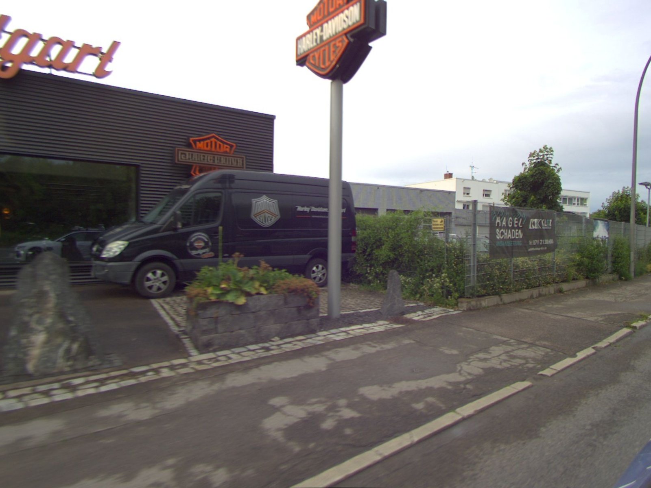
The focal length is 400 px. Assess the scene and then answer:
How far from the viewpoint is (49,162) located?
1092 centimetres

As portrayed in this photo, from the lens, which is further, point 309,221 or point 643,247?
point 643,247

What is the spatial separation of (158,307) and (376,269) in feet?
17.3

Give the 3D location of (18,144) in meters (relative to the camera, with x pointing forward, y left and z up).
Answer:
(8.47, 6.27, 1.97)

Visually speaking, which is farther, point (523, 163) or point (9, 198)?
point (9, 198)

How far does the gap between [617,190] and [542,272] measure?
25.5m

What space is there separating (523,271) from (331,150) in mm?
5774

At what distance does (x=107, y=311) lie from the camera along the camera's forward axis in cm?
655

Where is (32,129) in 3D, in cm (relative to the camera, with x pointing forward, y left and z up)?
(853, 605, 228)

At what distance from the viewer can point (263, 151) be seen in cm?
1113

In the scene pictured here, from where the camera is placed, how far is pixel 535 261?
996cm

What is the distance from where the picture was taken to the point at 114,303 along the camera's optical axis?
23.3 ft

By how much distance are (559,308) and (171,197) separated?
29.1 feet

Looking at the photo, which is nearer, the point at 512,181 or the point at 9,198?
the point at 512,181

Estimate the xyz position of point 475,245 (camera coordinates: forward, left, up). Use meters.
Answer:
(7.96, -2.98, -0.03)

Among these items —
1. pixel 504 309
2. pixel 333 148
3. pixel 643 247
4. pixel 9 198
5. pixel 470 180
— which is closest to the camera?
pixel 333 148

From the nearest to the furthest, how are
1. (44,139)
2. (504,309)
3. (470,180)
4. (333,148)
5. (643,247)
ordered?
(333,148), (504,309), (44,139), (643,247), (470,180)

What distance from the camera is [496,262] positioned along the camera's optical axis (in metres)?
8.61

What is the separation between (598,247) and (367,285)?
311 inches

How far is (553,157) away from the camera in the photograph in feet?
52.4

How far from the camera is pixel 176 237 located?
314 inches

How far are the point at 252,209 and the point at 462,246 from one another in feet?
14.7

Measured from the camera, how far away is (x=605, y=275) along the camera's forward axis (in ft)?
42.5
